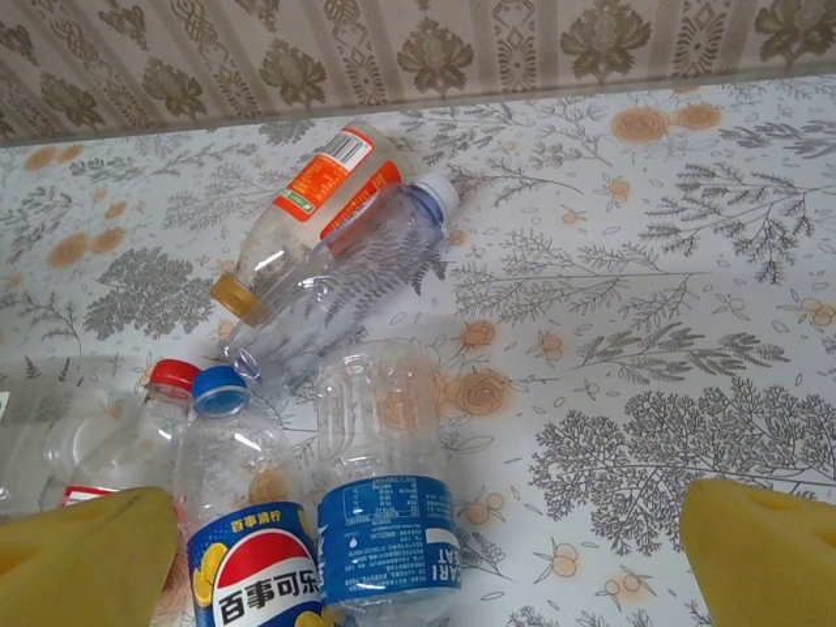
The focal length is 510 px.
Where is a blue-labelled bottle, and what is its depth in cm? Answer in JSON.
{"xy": [389, 567], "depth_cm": 20.3}
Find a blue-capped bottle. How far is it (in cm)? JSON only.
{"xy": [248, 532], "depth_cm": 22.8}
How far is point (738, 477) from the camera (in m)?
0.245
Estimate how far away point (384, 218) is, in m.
0.337
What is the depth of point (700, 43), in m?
0.400
